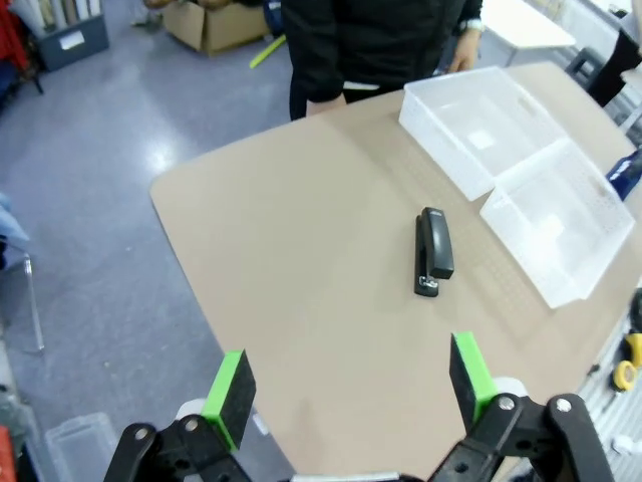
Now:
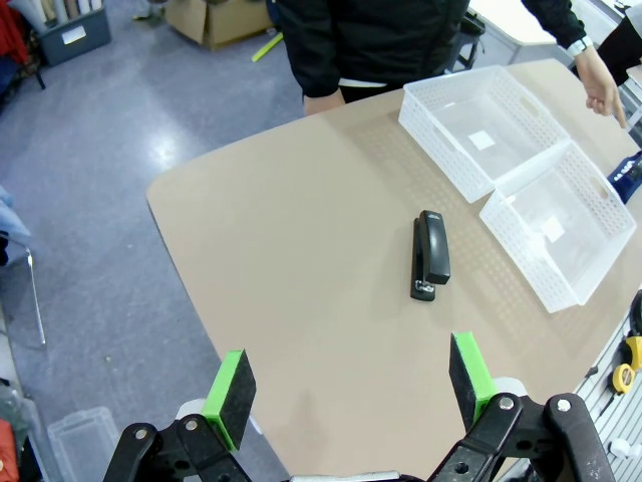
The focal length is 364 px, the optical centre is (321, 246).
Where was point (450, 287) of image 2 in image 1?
[454, 282]
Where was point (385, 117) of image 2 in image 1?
[386, 118]
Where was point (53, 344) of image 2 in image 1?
[51, 349]
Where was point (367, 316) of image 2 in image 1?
[372, 312]
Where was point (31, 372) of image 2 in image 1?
[29, 377]
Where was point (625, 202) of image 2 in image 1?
[622, 200]
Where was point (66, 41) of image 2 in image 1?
[64, 47]
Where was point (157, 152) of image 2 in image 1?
[156, 157]
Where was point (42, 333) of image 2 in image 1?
[40, 339]
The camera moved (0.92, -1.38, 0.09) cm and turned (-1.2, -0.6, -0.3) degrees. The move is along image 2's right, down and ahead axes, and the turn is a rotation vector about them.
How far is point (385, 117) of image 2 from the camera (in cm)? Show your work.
In image 1: (386, 118)
Lens distortion: too large to triangulate
Estimated depth ~ 59.9 cm
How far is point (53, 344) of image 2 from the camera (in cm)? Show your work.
In image 1: (51, 349)
Lens distortion: too large to triangulate
Estimated depth ~ 112.2 cm
